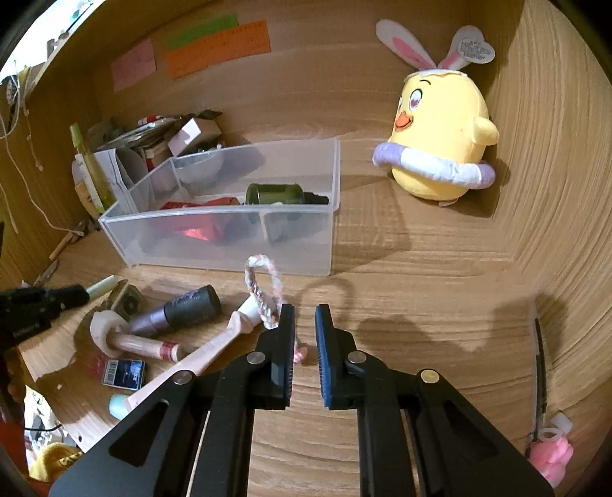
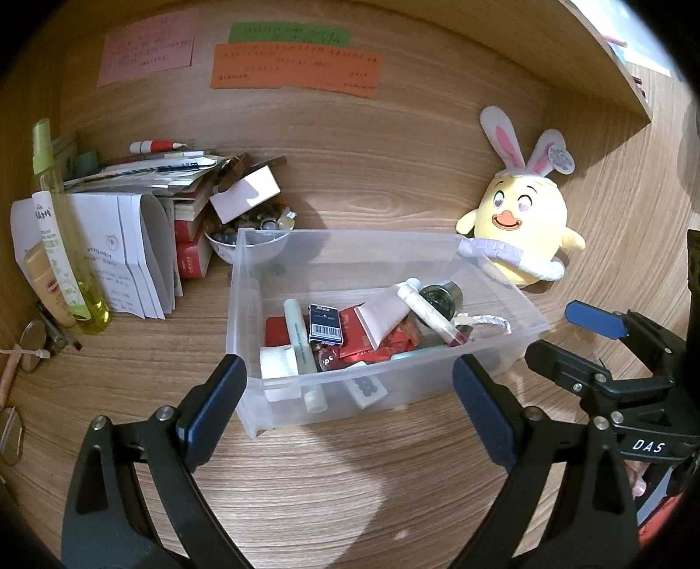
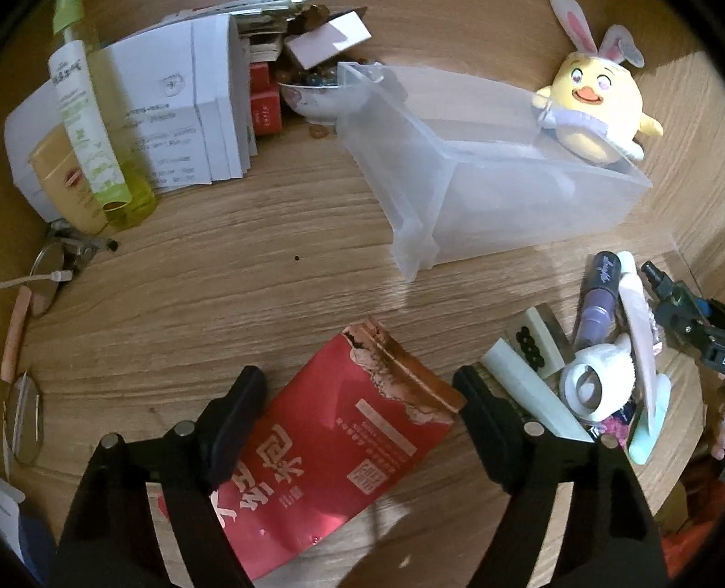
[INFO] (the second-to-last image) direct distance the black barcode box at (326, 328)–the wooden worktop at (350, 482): 126 mm
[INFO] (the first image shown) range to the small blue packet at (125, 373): 136 mm
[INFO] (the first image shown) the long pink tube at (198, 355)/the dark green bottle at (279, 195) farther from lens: The dark green bottle
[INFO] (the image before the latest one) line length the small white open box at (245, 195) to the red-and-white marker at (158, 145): 148 mm
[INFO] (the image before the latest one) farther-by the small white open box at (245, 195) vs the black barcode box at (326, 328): 34 mm
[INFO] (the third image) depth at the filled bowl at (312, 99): 212 mm
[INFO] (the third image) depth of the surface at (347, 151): 227 mm
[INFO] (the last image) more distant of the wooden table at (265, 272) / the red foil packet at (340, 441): The wooden table
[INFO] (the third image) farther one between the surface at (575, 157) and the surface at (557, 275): The surface at (575, 157)
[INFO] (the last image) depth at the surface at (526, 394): 111 mm
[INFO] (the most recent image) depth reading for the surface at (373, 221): 181 mm
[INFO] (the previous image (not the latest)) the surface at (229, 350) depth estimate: 129 mm
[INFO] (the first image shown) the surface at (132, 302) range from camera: 187 mm
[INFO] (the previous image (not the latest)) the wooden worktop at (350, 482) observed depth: 147 mm
